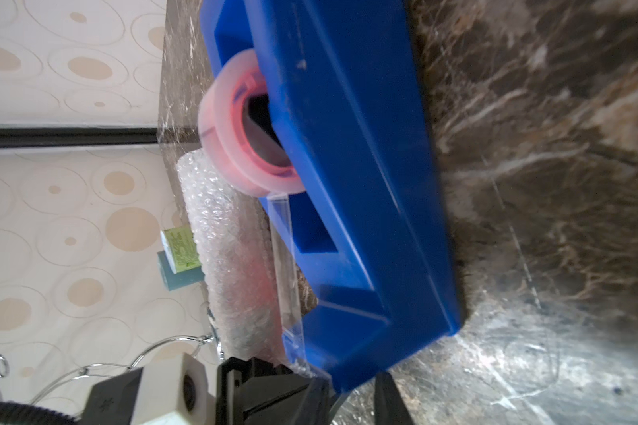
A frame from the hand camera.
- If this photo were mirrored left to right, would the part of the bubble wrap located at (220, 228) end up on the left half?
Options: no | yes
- no
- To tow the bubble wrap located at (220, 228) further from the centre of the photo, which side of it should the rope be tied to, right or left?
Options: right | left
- left
